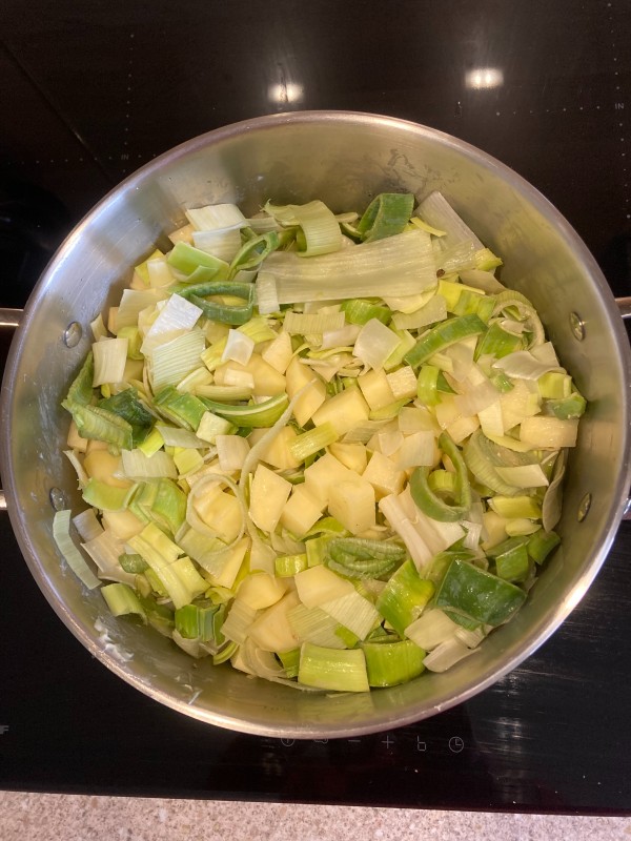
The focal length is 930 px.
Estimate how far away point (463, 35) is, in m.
0.502
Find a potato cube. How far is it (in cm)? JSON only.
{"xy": [267, 497], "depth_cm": 41.4}
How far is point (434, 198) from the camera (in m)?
0.436
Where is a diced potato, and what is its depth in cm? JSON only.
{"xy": [308, 394], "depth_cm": 42.6}
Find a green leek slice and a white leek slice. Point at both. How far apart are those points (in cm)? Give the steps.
Green leek slice: at (479, 594), depth ~ 39.4 cm
White leek slice: at (355, 270), depth ~ 43.4 cm
Difference in the image plane ~ 15.2 cm
Depth difference = 43.4 - 39.4 = 4.0 cm
Total distance = sqrt(difference in the image plane**2 + depth difference**2) = sqrt(15.2**2 + 4.0**2) = 15.7 cm
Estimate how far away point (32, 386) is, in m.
0.412
